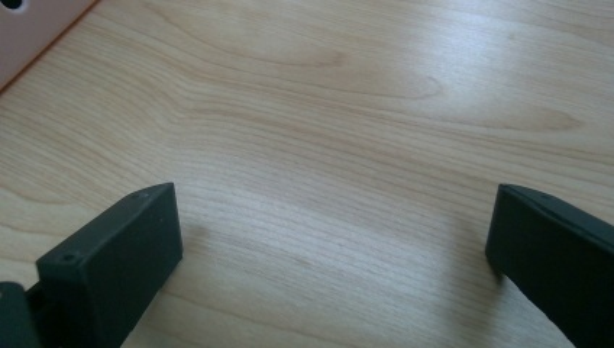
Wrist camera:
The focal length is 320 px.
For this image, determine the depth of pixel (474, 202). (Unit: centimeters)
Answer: 10.2
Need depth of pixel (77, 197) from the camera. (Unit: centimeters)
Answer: 10.4
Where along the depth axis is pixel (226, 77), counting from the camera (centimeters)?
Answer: 12.7
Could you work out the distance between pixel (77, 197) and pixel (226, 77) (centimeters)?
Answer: 6.9
